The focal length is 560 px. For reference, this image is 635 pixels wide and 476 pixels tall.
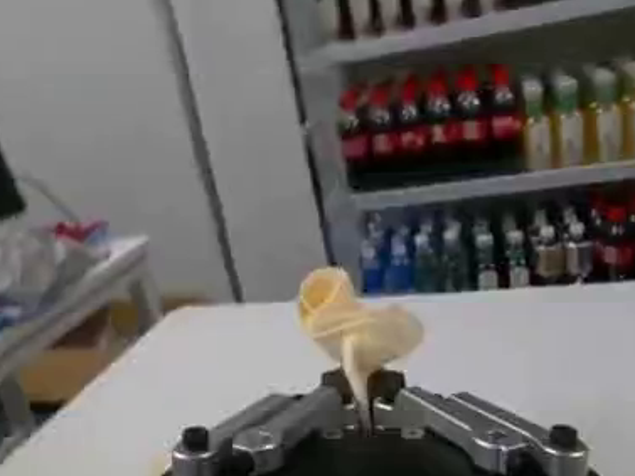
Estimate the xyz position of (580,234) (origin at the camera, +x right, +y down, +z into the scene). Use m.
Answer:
(0.608, -0.008, 1.270)

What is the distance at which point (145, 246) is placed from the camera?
1.143 meters

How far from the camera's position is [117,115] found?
2.185m

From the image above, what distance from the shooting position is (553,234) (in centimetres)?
129.6

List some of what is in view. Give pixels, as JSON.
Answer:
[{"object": "clothes", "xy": [357, 330]}]

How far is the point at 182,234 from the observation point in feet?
7.458

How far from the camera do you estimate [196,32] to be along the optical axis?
1.991 metres

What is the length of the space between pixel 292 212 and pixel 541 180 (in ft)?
3.446

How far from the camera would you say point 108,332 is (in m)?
2.263

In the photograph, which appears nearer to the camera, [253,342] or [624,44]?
[253,342]

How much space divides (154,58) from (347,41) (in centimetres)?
102.3

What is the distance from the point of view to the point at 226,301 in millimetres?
2317

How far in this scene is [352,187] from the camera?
1.412 meters

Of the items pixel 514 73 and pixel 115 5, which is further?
pixel 115 5

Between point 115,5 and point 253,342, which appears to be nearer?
point 253,342

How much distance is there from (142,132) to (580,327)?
1.968 meters

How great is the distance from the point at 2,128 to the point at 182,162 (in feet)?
2.769

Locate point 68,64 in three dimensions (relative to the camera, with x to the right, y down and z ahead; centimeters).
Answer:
(-96.9, -67.5, 217.8)
